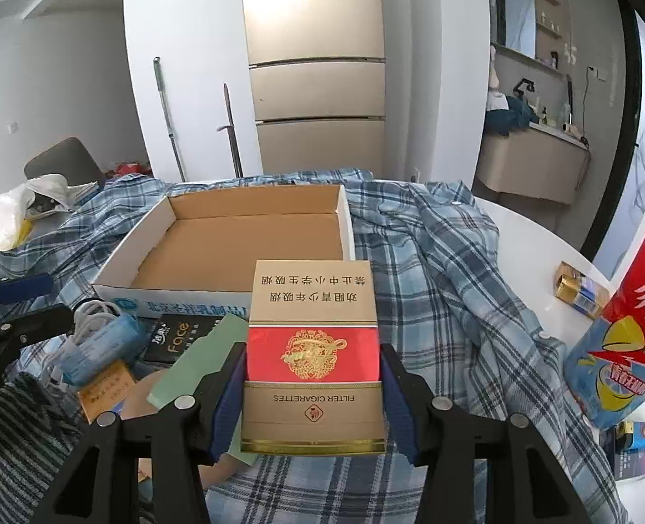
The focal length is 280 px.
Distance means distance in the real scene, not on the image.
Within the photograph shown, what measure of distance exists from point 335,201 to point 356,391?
0.276m

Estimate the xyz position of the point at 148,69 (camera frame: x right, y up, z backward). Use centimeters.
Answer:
(-105.9, 122.8, -118.0)

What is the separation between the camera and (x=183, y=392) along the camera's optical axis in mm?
132

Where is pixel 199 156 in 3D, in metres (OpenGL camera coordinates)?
(-0.790, 0.694, -1.600)

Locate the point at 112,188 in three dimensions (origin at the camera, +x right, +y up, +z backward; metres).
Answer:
(-0.391, 0.144, -0.403)

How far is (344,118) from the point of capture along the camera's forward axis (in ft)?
3.362

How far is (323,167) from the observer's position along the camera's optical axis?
115.7 cm

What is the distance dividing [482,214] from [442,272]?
12.0 centimetres

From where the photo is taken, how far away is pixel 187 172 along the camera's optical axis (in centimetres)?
166.5

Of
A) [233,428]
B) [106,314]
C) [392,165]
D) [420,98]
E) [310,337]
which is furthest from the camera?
[392,165]

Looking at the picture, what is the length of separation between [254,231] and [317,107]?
88.5 centimetres

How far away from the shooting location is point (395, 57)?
1.220 metres

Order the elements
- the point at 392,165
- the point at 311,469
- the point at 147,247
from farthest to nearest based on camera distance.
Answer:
the point at 392,165
the point at 147,247
the point at 311,469

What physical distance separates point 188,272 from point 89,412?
0.585 ft

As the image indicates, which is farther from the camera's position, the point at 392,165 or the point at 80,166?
the point at 392,165

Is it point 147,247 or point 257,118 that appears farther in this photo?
point 257,118

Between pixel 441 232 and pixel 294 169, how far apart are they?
39.93 inches

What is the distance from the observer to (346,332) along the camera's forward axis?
0.112 meters

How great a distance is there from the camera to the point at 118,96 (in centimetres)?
216.5

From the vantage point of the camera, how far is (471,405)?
14.7 centimetres

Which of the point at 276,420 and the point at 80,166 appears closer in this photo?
the point at 276,420

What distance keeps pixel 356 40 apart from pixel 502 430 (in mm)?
1160

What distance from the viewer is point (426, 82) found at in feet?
3.587
